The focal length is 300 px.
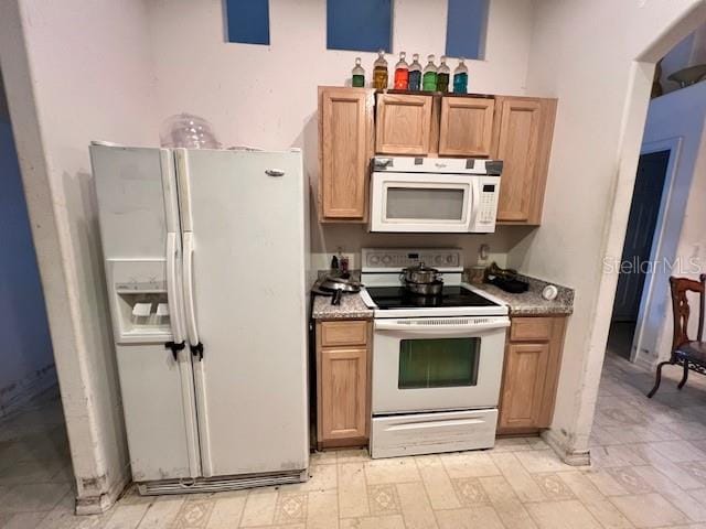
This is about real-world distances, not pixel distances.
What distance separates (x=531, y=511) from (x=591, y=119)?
211cm

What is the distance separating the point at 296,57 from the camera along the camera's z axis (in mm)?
2105

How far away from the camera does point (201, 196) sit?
1.35 m

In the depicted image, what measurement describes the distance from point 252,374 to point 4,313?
7.18 ft

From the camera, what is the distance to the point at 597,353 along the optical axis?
171 cm

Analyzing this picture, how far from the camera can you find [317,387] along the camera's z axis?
1.77 meters

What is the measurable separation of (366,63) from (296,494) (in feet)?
9.07

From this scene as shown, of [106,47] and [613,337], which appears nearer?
[106,47]

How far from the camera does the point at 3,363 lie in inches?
87.0

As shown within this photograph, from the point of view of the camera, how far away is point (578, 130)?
5.79 feet

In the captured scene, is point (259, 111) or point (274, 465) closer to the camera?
point (274, 465)

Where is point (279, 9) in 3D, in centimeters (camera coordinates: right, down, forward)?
(-50, -172, 203)

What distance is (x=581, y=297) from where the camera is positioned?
5.71 feet

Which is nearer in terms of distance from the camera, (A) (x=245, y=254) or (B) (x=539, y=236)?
(A) (x=245, y=254)

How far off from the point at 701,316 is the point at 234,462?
3.64 m

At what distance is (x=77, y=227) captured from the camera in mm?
1357

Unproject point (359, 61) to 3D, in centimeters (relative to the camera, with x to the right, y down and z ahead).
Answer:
(4, -136, 201)

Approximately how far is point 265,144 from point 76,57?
103cm

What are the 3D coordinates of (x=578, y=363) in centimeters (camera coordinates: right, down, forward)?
(132, 58, 176)

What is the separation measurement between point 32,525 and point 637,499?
9.82 feet

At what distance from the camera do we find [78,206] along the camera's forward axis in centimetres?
137

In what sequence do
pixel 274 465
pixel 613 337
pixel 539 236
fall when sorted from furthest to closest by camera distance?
1. pixel 613 337
2. pixel 539 236
3. pixel 274 465

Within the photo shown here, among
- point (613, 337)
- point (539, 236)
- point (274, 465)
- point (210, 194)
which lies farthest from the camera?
point (613, 337)
